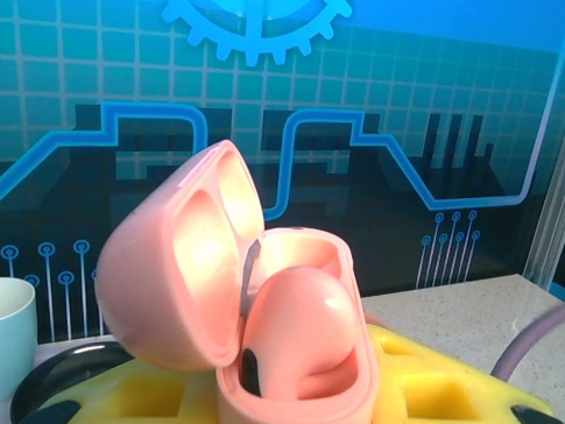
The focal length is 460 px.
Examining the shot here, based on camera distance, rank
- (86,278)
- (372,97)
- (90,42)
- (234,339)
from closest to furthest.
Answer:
(234,339)
(90,42)
(86,278)
(372,97)

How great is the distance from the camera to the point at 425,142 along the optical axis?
0.678 m

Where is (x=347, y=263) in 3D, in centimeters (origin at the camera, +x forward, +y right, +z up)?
(9.3, 1.3, -1.0)

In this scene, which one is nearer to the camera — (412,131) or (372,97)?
(372,97)

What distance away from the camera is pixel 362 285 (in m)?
0.733

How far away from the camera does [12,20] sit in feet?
1.409

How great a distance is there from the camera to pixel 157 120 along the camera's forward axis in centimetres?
51.7

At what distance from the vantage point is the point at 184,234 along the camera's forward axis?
2.38 inches

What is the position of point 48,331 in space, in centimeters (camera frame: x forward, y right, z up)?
(55.8, -28.5, -14.5)

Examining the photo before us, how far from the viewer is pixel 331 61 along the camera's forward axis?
22.53 inches

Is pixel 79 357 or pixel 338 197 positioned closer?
pixel 79 357

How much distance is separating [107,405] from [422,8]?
25.43 inches

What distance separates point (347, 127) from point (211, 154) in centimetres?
55.4

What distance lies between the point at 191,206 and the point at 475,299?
78.3 centimetres

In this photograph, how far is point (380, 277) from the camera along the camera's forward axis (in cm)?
74.0

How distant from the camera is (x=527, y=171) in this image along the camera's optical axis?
78.4 cm

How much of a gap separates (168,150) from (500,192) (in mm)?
568

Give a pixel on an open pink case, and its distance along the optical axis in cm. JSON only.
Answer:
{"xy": [287, 364], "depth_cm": 5.6}
